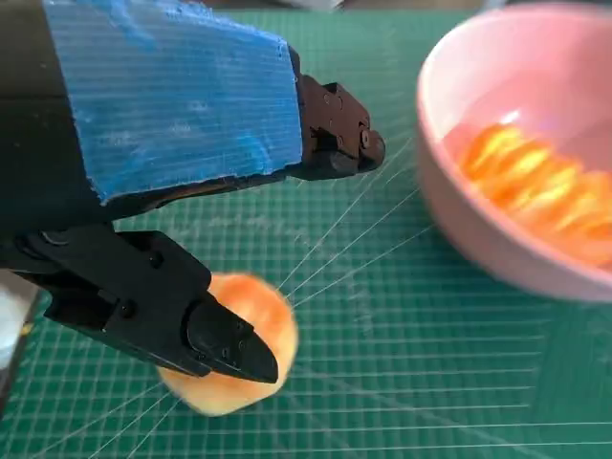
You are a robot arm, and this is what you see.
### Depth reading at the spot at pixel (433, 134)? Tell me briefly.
It's 7.8 inches away.

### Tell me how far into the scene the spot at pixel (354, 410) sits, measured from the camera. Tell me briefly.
The camera is 8.5 inches from the spot at pixel (354, 410).

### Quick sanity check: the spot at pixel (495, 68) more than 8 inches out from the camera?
Yep

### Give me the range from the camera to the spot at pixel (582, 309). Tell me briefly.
9.7 inches.

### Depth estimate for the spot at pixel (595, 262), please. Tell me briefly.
It's roughly 8.6 inches from the lens.

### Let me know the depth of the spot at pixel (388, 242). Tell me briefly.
I'd estimate 10.6 inches.

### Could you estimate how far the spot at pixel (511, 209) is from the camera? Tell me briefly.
8.9 inches, roughly.

